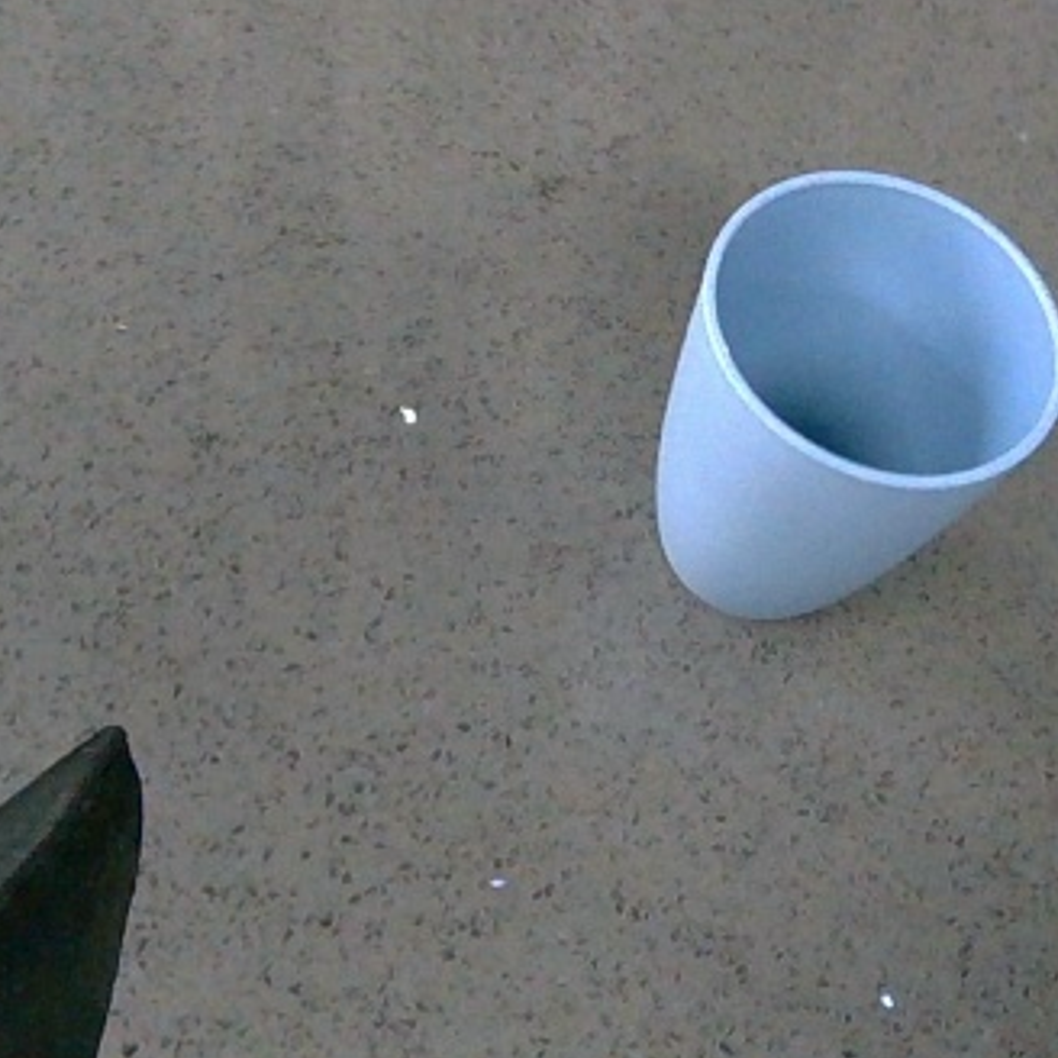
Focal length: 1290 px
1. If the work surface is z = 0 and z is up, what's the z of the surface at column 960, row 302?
88 millimetres.
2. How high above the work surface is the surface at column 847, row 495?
97 millimetres.
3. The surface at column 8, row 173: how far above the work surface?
0 millimetres.
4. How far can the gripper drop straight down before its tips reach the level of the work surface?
206 millimetres.
